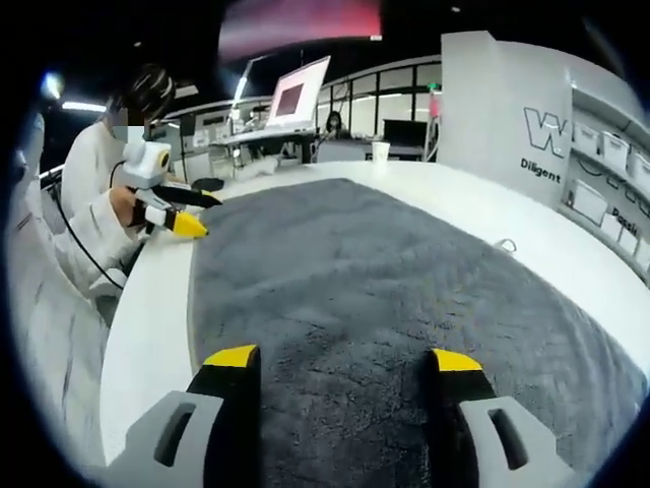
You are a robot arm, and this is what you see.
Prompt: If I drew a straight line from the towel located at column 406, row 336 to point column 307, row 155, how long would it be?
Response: 754 mm

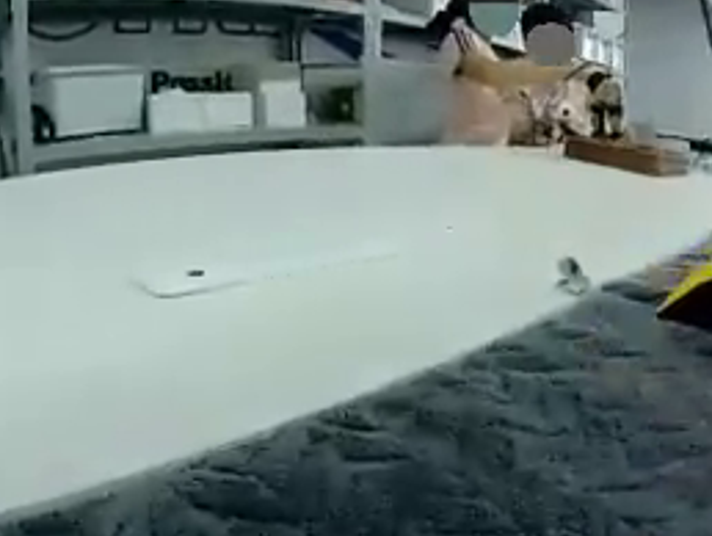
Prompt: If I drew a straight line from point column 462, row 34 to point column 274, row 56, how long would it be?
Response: 1588 mm

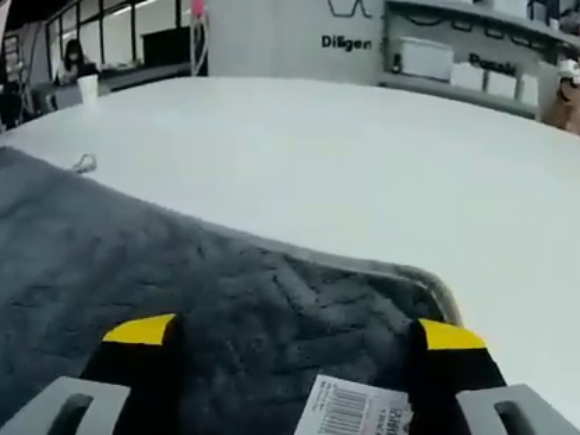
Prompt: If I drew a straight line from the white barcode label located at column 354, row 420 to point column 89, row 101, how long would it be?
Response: 987 mm

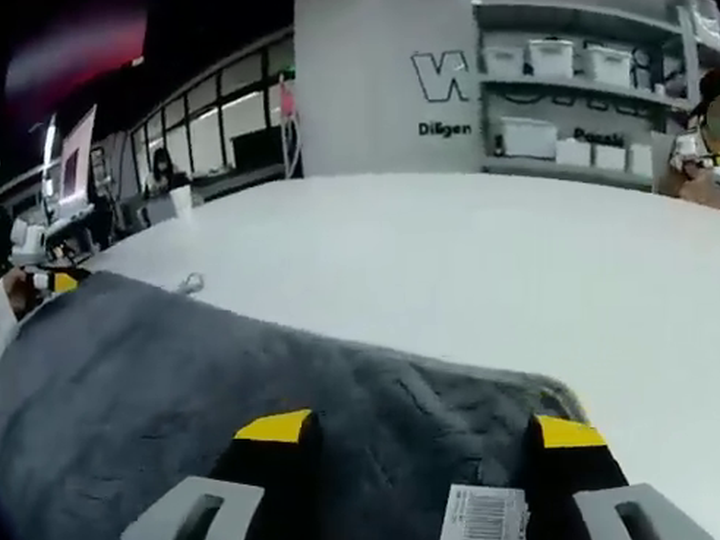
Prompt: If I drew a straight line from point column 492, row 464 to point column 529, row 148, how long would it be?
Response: 2172 mm

